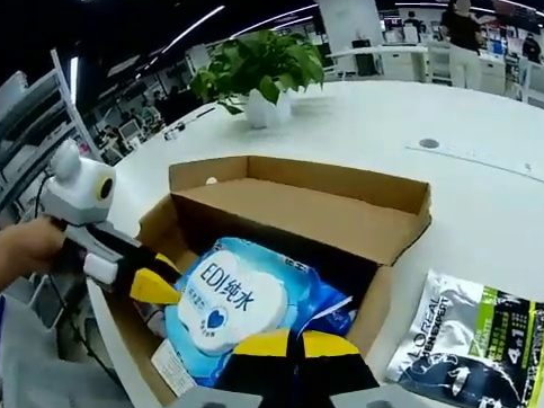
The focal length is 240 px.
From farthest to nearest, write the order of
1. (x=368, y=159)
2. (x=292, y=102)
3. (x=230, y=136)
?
(x=292, y=102) > (x=230, y=136) > (x=368, y=159)

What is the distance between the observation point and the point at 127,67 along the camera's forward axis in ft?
15.048

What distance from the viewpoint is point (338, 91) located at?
2.682 ft

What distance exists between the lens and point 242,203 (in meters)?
0.256

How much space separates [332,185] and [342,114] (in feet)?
1.254

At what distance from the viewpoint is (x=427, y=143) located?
14.75 inches

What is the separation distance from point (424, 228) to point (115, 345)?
0.390 m

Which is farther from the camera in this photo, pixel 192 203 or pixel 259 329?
pixel 192 203

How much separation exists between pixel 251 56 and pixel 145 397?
0.664 metres

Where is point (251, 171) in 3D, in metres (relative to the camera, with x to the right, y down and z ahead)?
(-0.036, -0.056, 0.411)

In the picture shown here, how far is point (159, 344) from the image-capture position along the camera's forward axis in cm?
20.3

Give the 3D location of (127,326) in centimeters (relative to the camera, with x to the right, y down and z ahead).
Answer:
(-14.5, 11.3, 17.8)

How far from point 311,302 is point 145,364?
0.140m

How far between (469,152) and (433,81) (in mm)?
2772

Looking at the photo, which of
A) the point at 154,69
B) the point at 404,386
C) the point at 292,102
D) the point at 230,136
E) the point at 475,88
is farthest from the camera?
the point at 154,69

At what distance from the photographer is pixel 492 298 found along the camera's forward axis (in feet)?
0.454

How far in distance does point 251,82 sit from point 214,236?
446 millimetres

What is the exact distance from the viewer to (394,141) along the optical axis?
1.348 ft

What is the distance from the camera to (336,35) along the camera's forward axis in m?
4.259

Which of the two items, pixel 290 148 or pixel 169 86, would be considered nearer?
pixel 290 148

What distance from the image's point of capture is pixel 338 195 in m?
0.305

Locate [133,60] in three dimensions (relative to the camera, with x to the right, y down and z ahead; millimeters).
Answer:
(-3624, -3743, 4502)

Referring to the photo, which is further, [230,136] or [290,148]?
[230,136]
